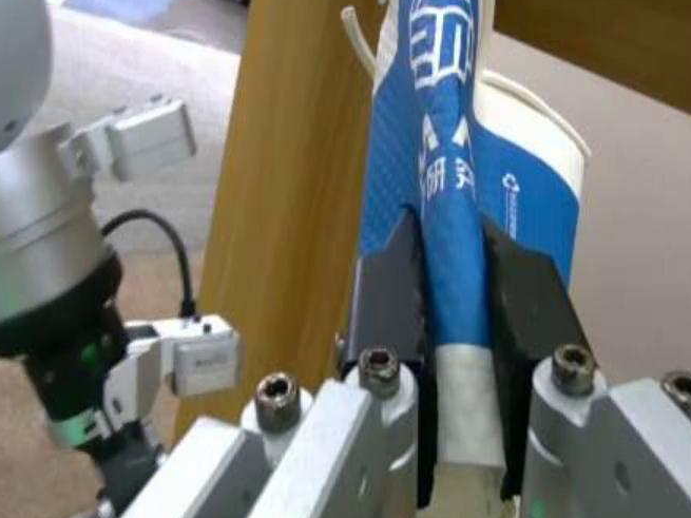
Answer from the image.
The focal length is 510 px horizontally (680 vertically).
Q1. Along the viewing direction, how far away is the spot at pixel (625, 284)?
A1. 84.5 centimeters

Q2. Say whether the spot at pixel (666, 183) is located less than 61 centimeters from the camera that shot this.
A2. nope

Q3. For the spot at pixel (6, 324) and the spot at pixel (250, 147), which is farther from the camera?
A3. the spot at pixel (250, 147)

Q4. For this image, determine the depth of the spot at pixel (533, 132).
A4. 15.2 centimeters

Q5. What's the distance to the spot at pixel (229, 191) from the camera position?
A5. 51.6 centimeters

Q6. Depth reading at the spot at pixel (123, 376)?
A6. 31.9 centimeters

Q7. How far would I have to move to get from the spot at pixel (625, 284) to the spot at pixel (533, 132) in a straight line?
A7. 81.8 centimeters

